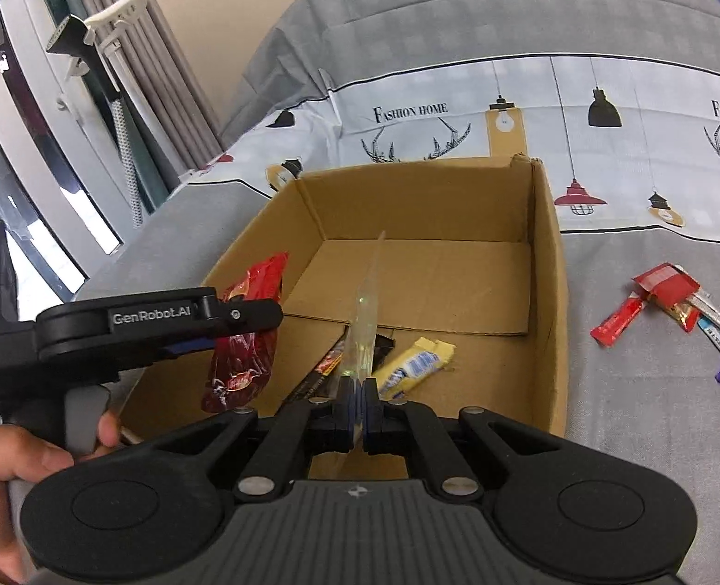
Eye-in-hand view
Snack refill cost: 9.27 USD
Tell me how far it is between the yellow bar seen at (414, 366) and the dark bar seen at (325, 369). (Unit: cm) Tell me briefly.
Estimated: 8.6 cm.

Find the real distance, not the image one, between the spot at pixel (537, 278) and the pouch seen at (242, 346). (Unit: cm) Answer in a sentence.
The distance is about 25.8 cm.

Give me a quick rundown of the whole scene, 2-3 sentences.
An open cardboard box sits on a grey surface with a printed fabric behind it showing hanging lamps, antlers and the words "Fashion Home". A black gripper is in the foreground, and a second hand-held device marked GenRobot.AI is by a red packet at the left of the box. More small wrapped items are in the box and on the fabric to the right.

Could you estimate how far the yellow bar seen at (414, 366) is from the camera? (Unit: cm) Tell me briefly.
Roughly 26.0 cm from the viewpoint.

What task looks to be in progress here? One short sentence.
Someone seems to be moving small wrapped packets into or out of a cardboard box with hand-held grippers.

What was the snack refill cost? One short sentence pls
The snack refill cost was 9.27 USD.

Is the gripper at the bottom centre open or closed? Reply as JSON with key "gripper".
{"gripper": "closed"}

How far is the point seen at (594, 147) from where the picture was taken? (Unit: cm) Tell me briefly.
Estimated at 38.6 cm.

